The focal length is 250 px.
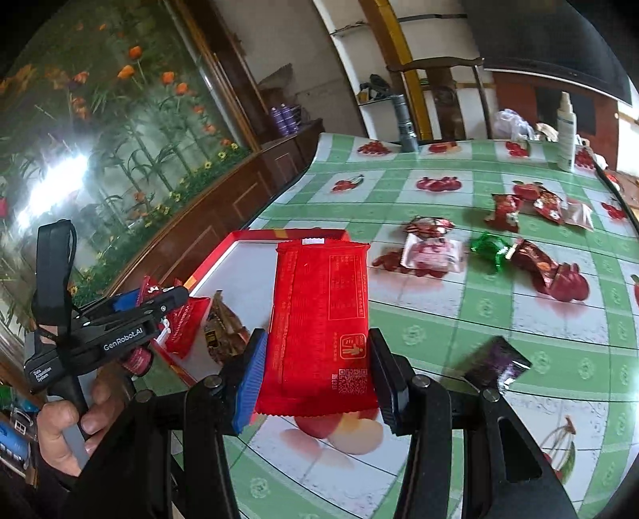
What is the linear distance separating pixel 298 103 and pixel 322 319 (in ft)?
6.313

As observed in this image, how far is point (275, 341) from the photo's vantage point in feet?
0.369

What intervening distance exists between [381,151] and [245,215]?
0.944 metres

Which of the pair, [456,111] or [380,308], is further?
[456,111]

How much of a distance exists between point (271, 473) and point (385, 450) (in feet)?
0.340

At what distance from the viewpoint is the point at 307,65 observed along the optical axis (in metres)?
1.282

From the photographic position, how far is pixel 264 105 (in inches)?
52.48

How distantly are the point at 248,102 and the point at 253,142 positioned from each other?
372 millimetres

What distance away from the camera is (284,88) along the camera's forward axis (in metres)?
1.477

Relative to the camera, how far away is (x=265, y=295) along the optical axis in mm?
330

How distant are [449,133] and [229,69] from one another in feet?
4.611

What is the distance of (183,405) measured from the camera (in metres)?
0.061

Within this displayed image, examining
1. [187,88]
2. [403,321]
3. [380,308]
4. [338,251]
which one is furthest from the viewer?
[187,88]

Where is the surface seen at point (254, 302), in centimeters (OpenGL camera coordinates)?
(-8.5, -4.3, -32.9)

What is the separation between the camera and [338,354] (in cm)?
10.7

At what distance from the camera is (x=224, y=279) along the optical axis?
0.401m

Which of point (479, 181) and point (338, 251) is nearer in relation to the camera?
point (338, 251)

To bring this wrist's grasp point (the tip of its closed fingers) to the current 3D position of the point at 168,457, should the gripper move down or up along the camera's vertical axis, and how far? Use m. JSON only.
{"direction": "down", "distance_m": 0.022}

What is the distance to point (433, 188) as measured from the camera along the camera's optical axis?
1.263 feet

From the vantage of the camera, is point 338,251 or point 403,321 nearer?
point 338,251

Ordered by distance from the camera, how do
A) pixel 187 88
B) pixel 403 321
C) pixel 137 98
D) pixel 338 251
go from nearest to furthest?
1. pixel 338 251
2. pixel 403 321
3. pixel 137 98
4. pixel 187 88

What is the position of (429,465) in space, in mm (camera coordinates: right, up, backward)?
(27, -47, -40)

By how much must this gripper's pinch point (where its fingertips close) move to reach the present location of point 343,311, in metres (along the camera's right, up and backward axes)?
(0.012, 0.016, 0.010)

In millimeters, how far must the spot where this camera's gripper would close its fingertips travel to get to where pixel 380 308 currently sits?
144

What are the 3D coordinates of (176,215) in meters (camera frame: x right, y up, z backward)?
(-0.649, 0.254, -0.994)

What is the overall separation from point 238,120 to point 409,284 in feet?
4.706

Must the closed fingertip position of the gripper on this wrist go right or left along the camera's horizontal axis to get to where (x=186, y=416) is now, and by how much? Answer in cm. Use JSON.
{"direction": "left", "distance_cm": 3.9}
